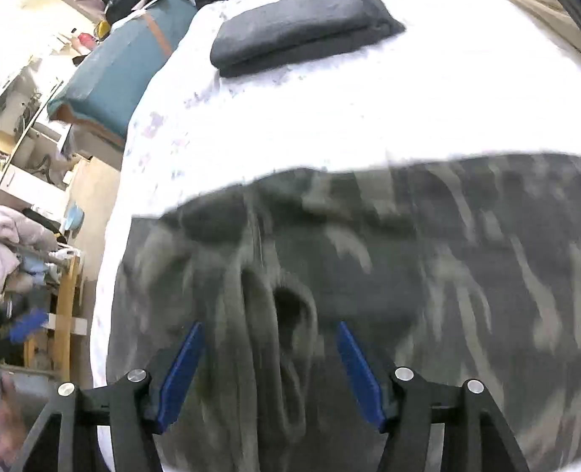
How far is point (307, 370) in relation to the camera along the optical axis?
0.173 meters

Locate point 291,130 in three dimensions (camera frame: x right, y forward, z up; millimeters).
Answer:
(3, 291, 125)

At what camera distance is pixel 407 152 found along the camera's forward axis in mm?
223

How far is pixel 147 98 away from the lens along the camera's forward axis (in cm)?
45.2

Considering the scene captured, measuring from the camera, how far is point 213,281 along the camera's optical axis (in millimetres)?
216

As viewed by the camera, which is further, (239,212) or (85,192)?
(85,192)

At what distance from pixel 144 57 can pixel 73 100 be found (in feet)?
0.948

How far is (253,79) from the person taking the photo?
0.359 meters

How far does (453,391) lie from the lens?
2.53 inches

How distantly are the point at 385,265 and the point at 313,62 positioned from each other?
0.321 metres

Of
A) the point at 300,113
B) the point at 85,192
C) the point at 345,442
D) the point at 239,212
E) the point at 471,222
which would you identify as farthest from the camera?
the point at 85,192

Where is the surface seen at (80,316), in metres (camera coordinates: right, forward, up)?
(-1.281, 1.154, -0.469)

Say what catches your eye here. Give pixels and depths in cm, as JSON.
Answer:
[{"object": "bunched elastic waistband", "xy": [279, 336], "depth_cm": 18.7}, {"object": "teal cushion", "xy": [110, 70], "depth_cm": 38.6}, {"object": "pants", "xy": [448, 272], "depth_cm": 16.6}]

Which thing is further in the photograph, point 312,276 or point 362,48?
point 362,48

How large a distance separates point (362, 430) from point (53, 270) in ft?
5.655

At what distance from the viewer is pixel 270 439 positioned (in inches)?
6.12

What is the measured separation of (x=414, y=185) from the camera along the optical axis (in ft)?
0.627
